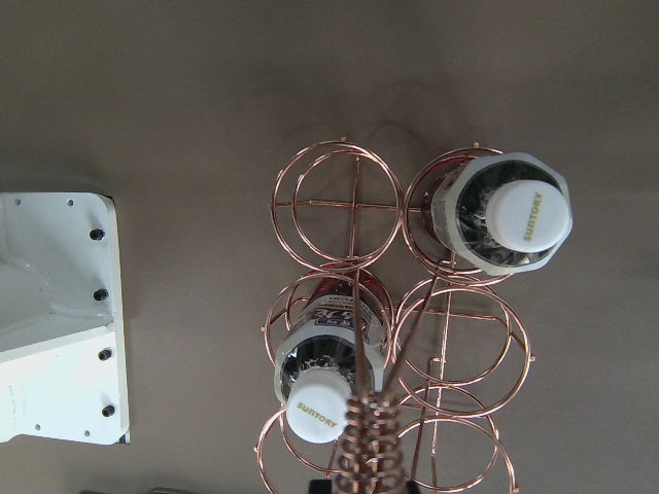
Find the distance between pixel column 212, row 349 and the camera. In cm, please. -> 46.0 cm
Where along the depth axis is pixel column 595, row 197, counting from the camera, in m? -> 0.385 m
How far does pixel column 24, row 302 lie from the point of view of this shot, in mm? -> 410 mm
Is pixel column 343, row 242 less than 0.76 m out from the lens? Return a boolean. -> true
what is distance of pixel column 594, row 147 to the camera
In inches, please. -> 14.9 in
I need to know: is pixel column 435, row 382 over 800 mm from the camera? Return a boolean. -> false
